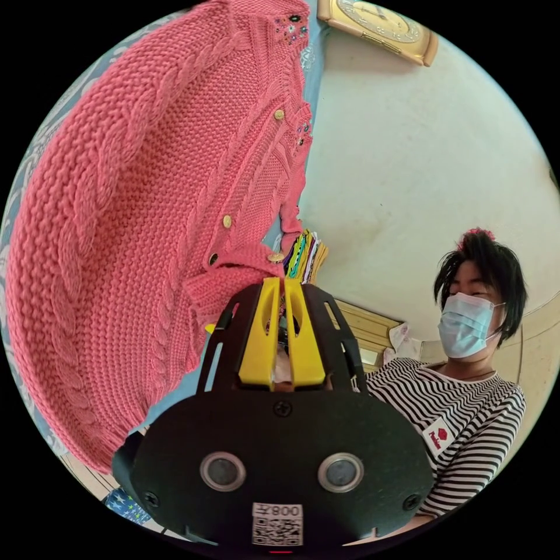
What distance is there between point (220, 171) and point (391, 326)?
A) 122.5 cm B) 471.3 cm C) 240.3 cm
C) 240.3 cm

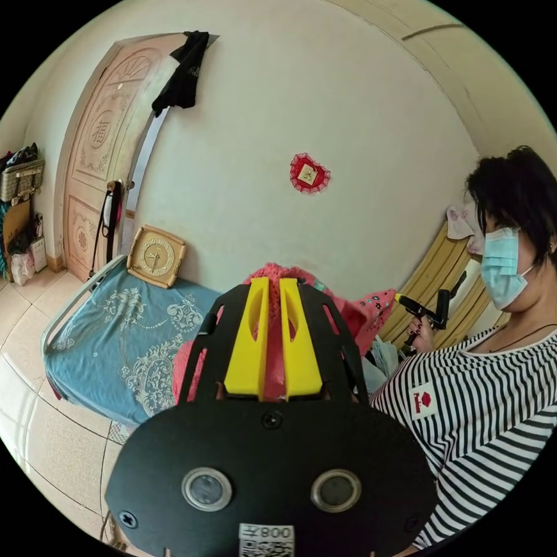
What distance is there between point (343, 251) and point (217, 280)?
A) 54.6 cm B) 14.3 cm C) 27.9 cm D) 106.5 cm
D) 106.5 cm

